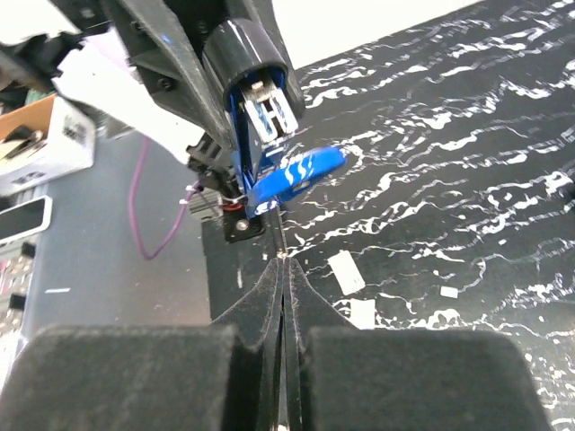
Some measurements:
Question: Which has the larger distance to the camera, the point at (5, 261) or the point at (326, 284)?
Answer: The point at (5, 261).

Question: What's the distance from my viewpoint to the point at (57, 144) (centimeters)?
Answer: 69.9 cm.

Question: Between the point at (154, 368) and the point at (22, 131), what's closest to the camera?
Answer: The point at (154, 368).

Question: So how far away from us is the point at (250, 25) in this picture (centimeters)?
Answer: 13.2 cm.

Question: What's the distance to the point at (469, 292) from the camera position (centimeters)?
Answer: 45.0 cm.

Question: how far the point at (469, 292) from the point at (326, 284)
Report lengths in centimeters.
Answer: 18.7 cm.

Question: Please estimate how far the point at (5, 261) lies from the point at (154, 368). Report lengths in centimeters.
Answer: 88.5 cm.

